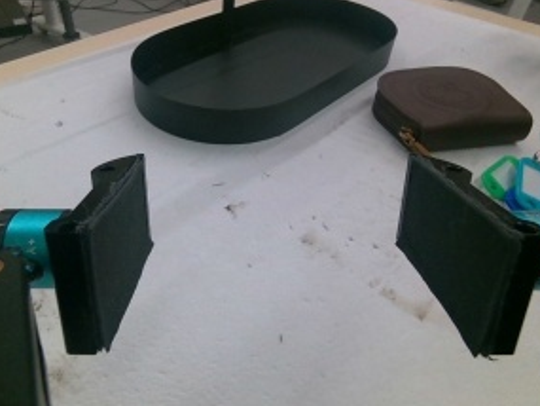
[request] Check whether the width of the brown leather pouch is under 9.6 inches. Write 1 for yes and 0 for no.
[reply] 1
